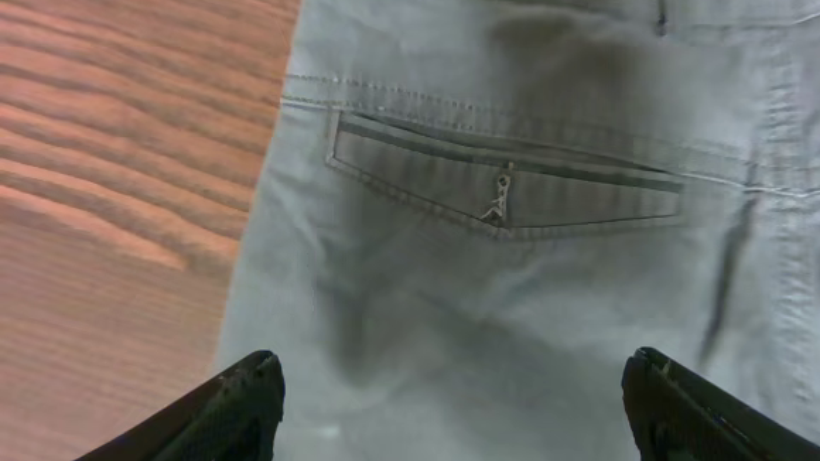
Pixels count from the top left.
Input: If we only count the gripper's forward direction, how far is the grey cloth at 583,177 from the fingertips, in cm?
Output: 9.6 centimeters
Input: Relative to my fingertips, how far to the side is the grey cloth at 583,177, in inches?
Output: right 2.0 inches
